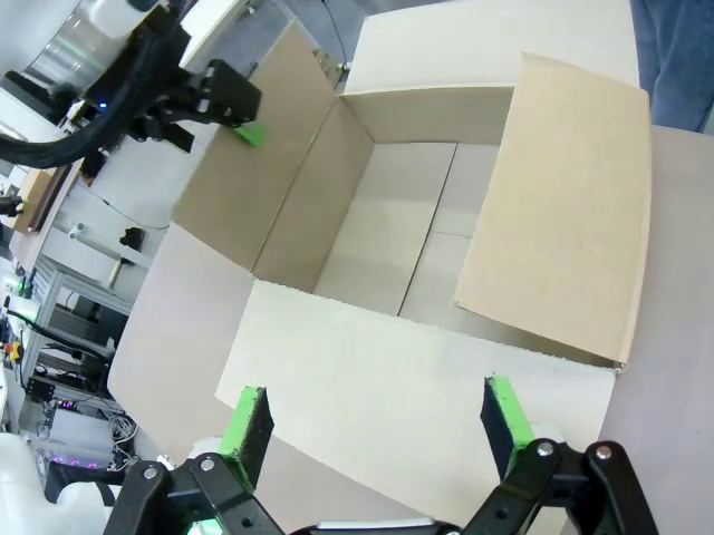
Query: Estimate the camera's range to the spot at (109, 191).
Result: 355 centimetres
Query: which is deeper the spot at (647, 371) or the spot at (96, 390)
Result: The spot at (96, 390)
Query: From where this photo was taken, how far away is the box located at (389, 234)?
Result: 47 centimetres
